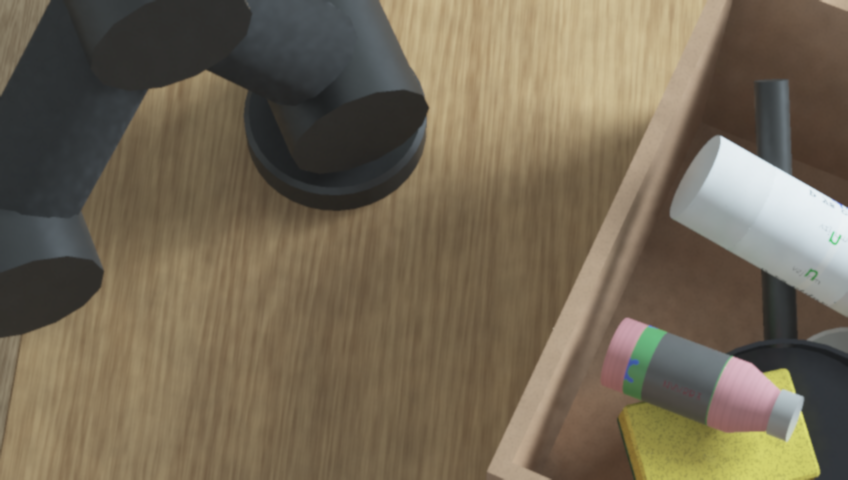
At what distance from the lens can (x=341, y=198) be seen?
1580 mm

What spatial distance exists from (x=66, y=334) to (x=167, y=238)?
0.338ft

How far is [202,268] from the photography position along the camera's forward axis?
5.194ft

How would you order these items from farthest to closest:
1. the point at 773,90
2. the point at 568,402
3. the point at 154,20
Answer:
the point at 568,402 > the point at 773,90 > the point at 154,20

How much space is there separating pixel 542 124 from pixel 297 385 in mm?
277

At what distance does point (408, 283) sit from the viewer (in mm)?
1579

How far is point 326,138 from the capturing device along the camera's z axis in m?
1.506

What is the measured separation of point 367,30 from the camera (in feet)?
4.932

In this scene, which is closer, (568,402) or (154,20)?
(154,20)

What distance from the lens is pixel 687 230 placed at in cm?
159.4

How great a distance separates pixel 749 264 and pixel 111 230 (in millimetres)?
469

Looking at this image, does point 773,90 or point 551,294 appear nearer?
point 773,90

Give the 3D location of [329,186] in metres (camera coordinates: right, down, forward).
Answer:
(-0.069, -0.039, 1.572)

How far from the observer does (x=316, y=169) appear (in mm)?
1542

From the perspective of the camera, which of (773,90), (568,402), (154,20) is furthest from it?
(568,402)

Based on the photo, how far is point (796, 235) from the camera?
52.95 inches

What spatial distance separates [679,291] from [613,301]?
0.073 meters

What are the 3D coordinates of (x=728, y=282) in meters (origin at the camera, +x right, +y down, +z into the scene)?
(0.222, 0.031, 1.577)

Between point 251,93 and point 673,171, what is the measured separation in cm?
31.6

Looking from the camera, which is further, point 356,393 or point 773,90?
point 356,393

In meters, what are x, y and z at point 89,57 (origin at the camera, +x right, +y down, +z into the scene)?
(-0.201, -0.110, 1.299)

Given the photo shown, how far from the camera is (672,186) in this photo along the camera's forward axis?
5.279 feet

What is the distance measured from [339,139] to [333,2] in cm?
9.5
